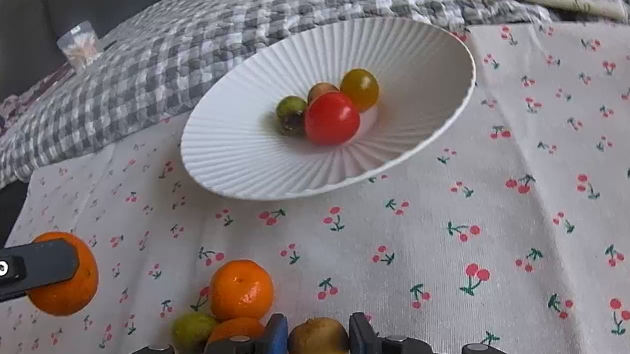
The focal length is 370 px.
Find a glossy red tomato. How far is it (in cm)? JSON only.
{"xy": [332, 118], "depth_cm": 23.8}
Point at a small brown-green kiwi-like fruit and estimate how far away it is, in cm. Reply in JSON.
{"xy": [290, 109], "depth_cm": 26.1}
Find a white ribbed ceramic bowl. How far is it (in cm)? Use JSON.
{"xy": [235, 152], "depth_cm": 25.7}
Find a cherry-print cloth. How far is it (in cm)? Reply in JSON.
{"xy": [554, 233], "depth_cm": 16.8}
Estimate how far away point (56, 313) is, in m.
0.14
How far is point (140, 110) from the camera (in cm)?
37.4
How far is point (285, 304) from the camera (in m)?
0.20
